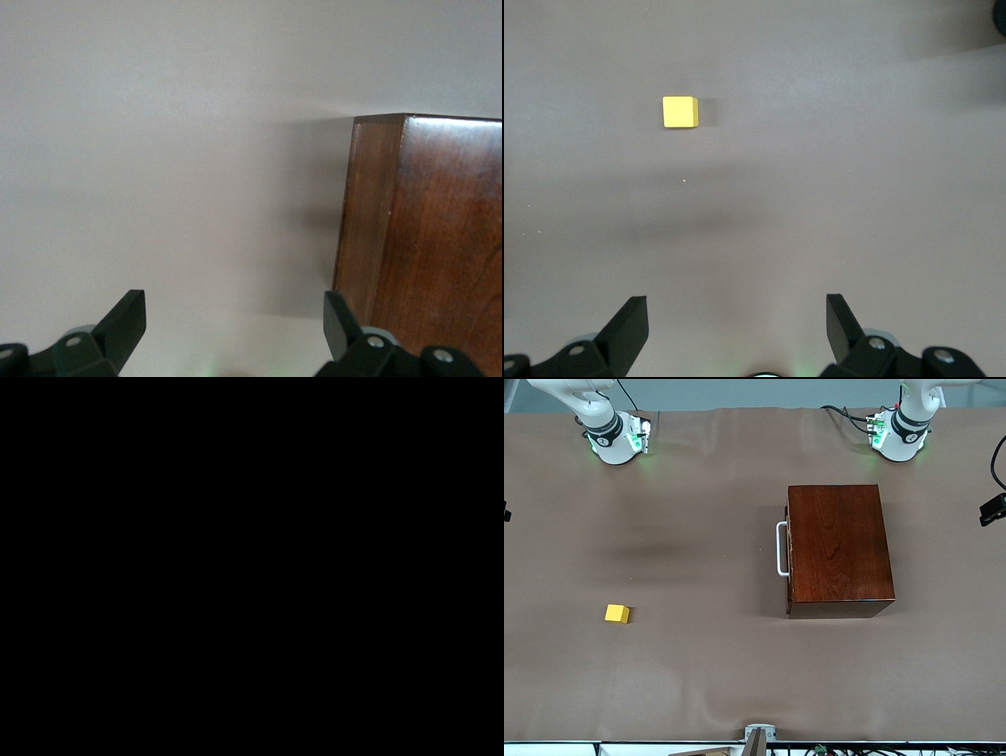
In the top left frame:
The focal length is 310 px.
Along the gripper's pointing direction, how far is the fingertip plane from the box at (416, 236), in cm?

19.5 cm

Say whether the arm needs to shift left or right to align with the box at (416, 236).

right

